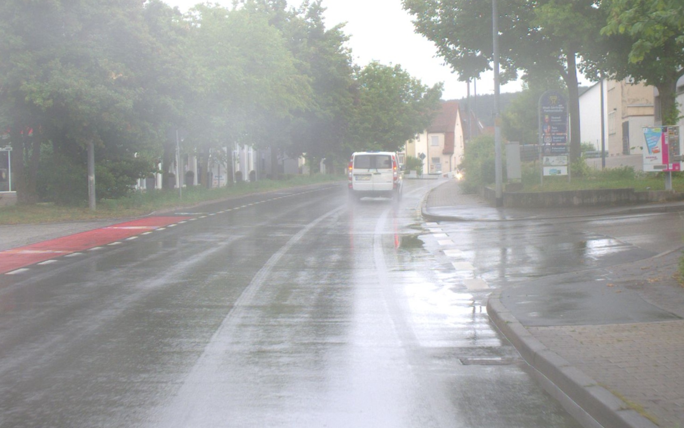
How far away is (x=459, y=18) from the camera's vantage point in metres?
43.6

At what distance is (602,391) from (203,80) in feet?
125

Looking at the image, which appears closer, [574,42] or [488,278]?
[488,278]

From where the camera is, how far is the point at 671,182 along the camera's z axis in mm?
37499

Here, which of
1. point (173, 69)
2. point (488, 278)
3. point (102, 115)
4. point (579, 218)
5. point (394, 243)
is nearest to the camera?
point (488, 278)

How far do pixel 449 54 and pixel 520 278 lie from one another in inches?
1004

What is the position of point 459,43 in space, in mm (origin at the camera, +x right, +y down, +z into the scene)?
(3229, -4617, 43770)

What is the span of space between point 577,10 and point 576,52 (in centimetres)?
137

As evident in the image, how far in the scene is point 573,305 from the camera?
15.5 meters

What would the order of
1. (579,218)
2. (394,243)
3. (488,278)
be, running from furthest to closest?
(394,243) → (579,218) → (488,278)

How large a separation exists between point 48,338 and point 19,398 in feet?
103

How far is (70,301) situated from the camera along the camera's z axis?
4160cm

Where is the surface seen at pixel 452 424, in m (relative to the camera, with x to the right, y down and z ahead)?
(0.66, 1.25, 9.61)

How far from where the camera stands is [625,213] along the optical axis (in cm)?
3477

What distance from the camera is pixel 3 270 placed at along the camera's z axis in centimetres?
2240

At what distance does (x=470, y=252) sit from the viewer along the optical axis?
25245 millimetres

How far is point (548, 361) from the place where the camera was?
1176cm

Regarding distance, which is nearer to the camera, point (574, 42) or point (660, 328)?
point (660, 328)

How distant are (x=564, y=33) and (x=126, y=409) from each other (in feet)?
115

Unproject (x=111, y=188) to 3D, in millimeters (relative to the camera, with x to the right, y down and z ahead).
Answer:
(-7220, -780, 49978)

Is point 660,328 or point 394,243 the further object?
point 394,243

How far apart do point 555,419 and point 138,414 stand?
255cm

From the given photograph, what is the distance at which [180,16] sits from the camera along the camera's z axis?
159 ft
